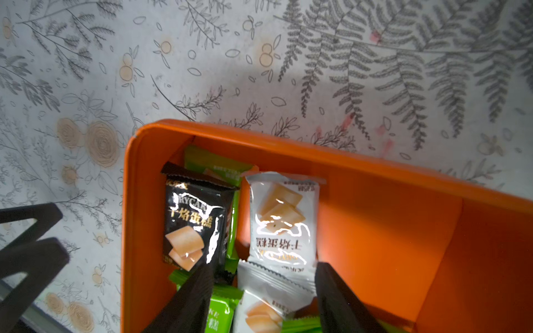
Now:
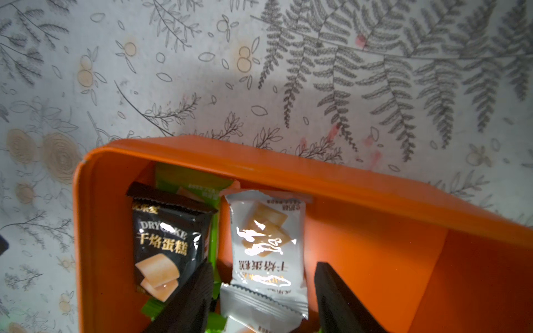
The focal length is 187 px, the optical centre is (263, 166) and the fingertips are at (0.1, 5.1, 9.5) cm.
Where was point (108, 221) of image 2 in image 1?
[146, 193]
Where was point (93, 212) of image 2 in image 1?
[136, 183]
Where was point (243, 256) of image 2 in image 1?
[260, 234]
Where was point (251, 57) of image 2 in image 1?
[272, 52]
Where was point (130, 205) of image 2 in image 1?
[163, 181]
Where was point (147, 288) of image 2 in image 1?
[174, 257]
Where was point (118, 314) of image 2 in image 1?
[149, 279]
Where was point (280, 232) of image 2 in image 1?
[295, 211]
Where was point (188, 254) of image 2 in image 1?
[212, 227]
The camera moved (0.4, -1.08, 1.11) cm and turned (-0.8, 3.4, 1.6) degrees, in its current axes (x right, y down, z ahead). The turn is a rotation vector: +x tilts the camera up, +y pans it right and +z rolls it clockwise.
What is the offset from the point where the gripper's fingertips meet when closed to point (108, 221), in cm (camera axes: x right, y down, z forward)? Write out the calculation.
Same point in image 1: (146, 193)
Lens distortion: small
Without the rotation = (146, 193) rotated by (0.8, -3.4, -1.6) degrees = (131, 195)
Shift in y = 195 - 221 = -26 px
Pixels from centre = 195 - 166 = 29 px
Depth = (focal length * move down - pixels from centre * move ahead) / shift = (187 * (-1.08) - 29 * 1.11) / (-26) = (-201.96 - 32.19) / (-26) = -234.15 / (-26) = 9.0 cm
Right of the camera ≈ -7.5 cm
Down from the camera ≈ 2.5 cm
From the fingertips = (right, down, depth) - fingertips = (-7.5, 2.5, 9.0) - (0.1, 5.1, 9.5) = (-7.6, -2.6, -0.5) cm
Is that point where the fingertips would close? no
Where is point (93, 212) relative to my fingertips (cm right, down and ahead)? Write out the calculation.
Same point in image 1: (136, 183)
Lens distortion: small
Without the rotation = (136, 183) rotated by (0.8, -3.4, -1.6) degrees = (120, 185)
Shift in x = 120 - 93 = 27 px
Pixels from centre = 120 - 263 = -143 px
Depth = (focal length * move right - pixels from centre * move ahead) / shift = (187 * 0.4 - (-143) * 1.11) / 27 = (74.8 - (-158.73)) / 27 = 233.53 / 27 = 8.6 cm
Right of the camera = (x - centre x) * depth / focal length = (93 - 263) * 8.6 / 187 = -7.8 cm
Down from the camera = (y - centre y) * depth / focal length = (212 - 166) * 8.6 / 187 = 2.1 cm
From the fingertips = (right, down, depth) - fingertips = (-7.8, 2.1, 8.6) - (0.1, 5.1, 9.5) = (-7.9, -3.0, -0.9) cm
Is that point where the fingertips would close? no
